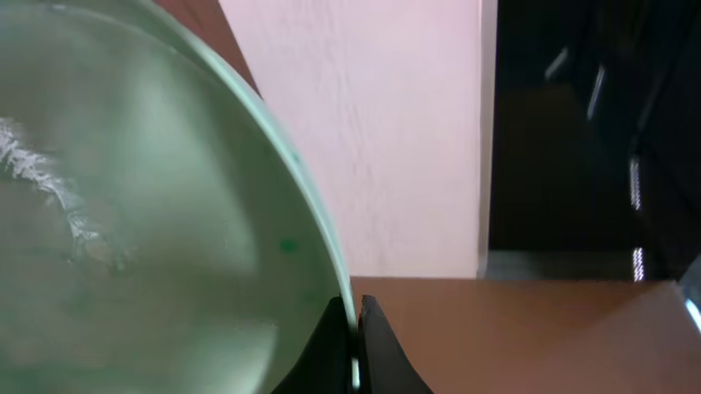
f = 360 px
What is the direct line distance between the spot at (436, 38) and the plate seen at (144, 220) in centimetres? Roughly is fine. Number only. -> 46
Please report the distance between the lens and the spot at (243, 368). Use centimetres. Roughly is fine. Number only. -> 14
How far off is the spot at (376, 23) from the spot at (25, 169) in centimetres? Roughly is fine. Number only. -> 45
